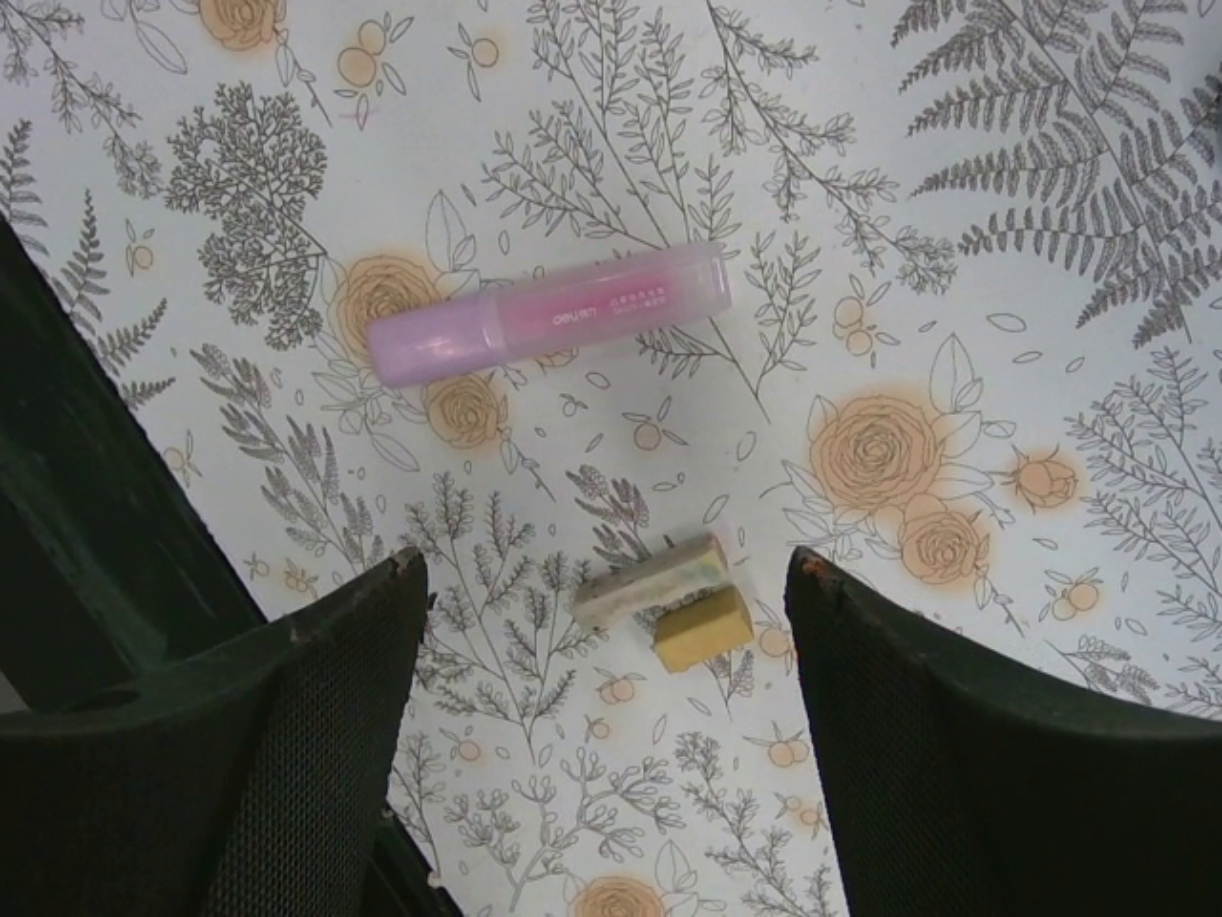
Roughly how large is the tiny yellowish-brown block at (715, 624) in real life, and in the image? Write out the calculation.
True size ≈ 3.4 cm
Endpoints: (655, 650), (748, 610)
Size in pixels = √((748 − 655)² + (650 − 610)²) = 101 px
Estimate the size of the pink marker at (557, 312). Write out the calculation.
True size ≈ 11.5 cm
Endpoints: (372, 355), (724, 274)
Size in pixels = √((724 − 372)² + (355 − 274)²) = 361 px
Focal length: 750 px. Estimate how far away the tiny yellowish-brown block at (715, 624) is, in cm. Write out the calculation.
Depth = focal length × true size / size in pixels = 750 × 3.4 / 101 = 25.2 cm
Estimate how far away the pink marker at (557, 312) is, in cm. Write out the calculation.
Depth = focal length × true size / size in pixels = 750 × 11.5 / 361 = 23.9 cm
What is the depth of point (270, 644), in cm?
9.5
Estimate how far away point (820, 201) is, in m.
0.23
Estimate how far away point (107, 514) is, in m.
0.29
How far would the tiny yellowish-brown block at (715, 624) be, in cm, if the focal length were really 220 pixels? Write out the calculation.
Depth = focal length × true size / size in pixels = 220 × 3.4 / 101 = 7.4 cm
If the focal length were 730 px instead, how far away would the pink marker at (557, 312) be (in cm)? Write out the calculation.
Depth = focal length × true size / size in pixels = 730 × 11.5 / 361 = 23.3 cm
